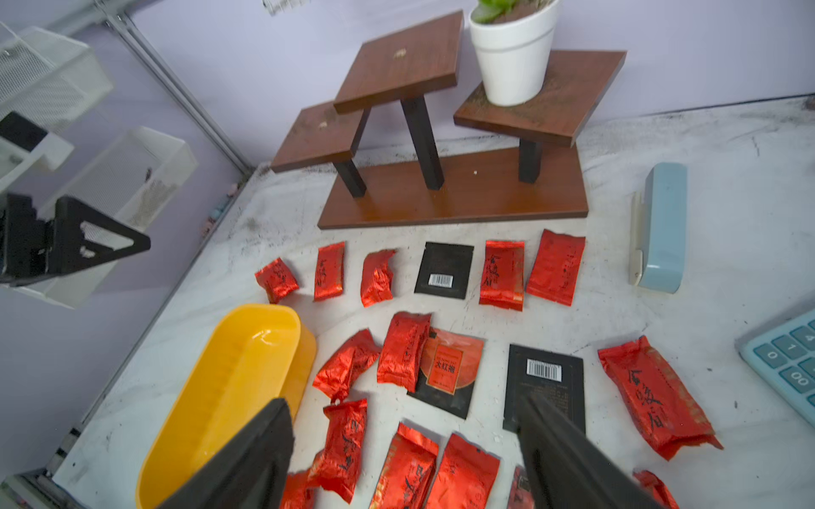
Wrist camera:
(1) Should the end effector go left or right so it's aligned with the plant? Reply in plain English.
Solution: From what I can see, right.
(2) Project the fingertip-to-black sachet vector onto the approach axis: how long is it in mm? No need to be exact. Reply in plain English.
Solution: 164 millimetres ahead.
(3) In the wrist cam, what up/down offset separates the end effector's pointing axis from the plant in mm? No need to be exact. Reply in plain English.
Solution: 121 millimetres up in the tool frame.
(4) how far is the plant in front of gripper along the direction its pointing
Use mm. No need to be exact. Reply in plain English.
Solution: Around 287 millimetres forward.
(5) Do I correct left or right to get aligned with the black sachet? Reply in plain English.
Solution: Right for the black sachet.
